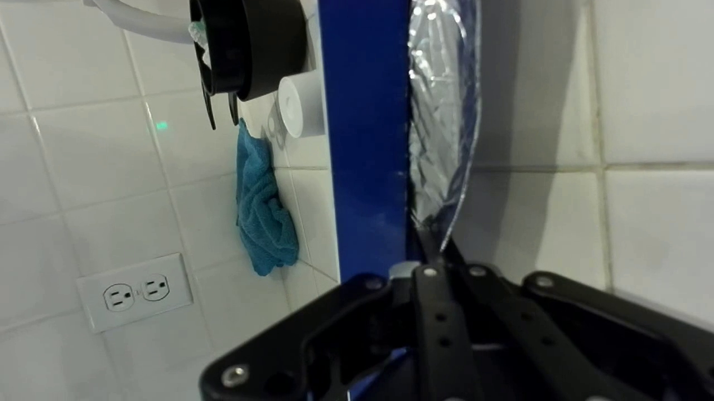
Query: Tell me how far into the scene the long blue box at pixel (367,140) sits, measured from the camera. No need to be exact. Reply in plain English.
Result: The distance between the lens and the long blue box at pixel (367,140) is 6 inches.
Query: how far away is the black holder at pixel (273,44) from the camera in this shot
No need to be exact. Reply in plain English.
Result: The camera is separated from the black holder at pixel (273,44) by 12 inches.
Query: Judge whether the white cap at pixel (300,106) lies more than 18 inches away from the camera.
Result: no
Query: Quick check: how far is the long blue box at pixel (367,140) from the white cap at pixel (300,106)? No need to be exact. Reply in plain English.
Result: Measured point to point, the long blue box at pixel (367,140) and the white cap at pixel (300,106) are 4 inches apart.
Query: Taking depth into account, what's the distance between the teal cloth at pixel (263,206) and pixel (43,59)? No need to be exact. Reply in plain English.
Result: Between the teal cloth at pixel (263,206) and pixel (43,59), the distance is 11 inches.
Query: Could you tell me how far apart the black holder at pixel (273,44) and the tin foil at pixel (438,111) really are? No need to be exact. Reply in plain English.
Result: The real-world distance between the black holder at pixel (273,44) and the tin foil at pixel (438,111) is approximately 8 inches.
